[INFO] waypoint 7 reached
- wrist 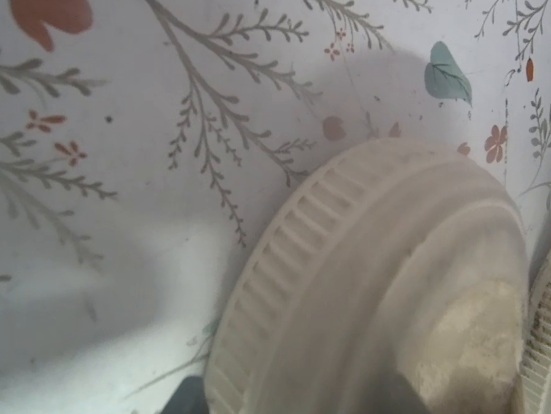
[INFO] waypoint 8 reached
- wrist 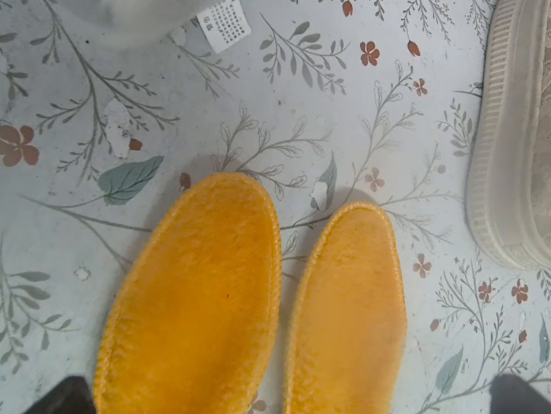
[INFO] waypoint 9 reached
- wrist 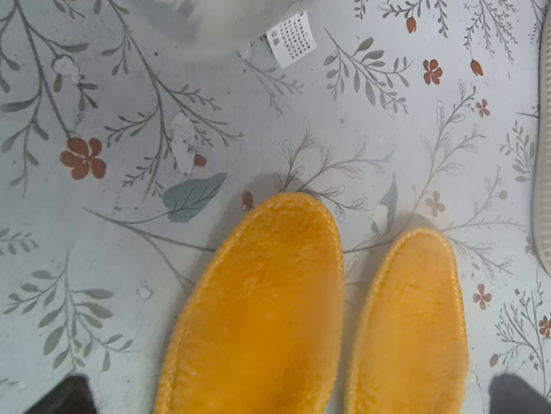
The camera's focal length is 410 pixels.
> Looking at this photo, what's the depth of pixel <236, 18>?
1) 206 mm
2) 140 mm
2
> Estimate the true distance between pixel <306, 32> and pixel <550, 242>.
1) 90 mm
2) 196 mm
2
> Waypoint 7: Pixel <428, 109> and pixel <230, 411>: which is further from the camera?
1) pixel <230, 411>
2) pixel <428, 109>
2
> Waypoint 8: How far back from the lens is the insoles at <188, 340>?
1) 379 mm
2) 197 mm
2
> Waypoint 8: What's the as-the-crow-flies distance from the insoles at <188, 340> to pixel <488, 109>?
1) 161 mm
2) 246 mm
2
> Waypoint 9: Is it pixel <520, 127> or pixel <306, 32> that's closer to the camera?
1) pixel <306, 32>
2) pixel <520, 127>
1
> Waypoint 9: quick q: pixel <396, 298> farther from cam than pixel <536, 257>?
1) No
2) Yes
1
